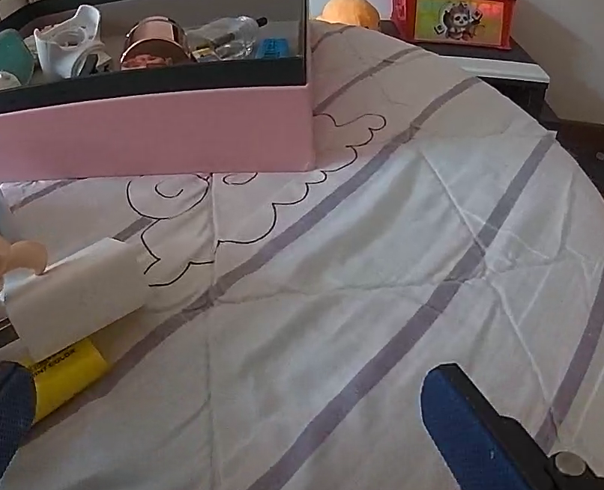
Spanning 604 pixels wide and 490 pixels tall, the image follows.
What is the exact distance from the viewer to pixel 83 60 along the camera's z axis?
0.943 feet

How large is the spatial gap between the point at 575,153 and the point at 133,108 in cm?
170.1

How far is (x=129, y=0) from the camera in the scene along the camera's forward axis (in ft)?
1.215

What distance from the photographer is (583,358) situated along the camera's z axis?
0.472 feet

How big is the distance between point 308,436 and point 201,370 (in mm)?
43

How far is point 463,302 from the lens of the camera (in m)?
0.165

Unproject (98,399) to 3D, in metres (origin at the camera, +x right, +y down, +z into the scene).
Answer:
(-0.068, 0.054, 0.140)

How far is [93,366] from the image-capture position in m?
0.144

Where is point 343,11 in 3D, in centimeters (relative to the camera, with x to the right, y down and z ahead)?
(12.1, -57.8, 104.8)

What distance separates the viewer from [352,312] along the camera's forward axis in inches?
6.48

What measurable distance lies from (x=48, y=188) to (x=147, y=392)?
0.148 m

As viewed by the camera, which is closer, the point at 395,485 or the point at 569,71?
the point at 395,485

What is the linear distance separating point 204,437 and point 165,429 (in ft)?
0.042

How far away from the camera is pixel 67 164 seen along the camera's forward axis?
0.744 feet

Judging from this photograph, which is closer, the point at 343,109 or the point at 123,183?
the point at 123,183

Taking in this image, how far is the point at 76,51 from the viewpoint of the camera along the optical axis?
0.282 meters

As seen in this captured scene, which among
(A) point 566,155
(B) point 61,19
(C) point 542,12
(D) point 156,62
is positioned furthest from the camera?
(C) point 542,12

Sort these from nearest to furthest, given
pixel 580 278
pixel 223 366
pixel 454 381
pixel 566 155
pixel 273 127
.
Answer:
1. pixel 454 381
2. pixel 223 366
3. pixel 580 278
4. pixel 273 127
5. pixel 566 155

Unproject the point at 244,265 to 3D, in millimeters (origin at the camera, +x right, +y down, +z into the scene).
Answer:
(-23, 8, 183)

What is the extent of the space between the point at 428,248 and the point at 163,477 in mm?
131

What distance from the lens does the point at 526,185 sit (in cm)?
21.2

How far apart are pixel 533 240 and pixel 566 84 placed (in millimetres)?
1633
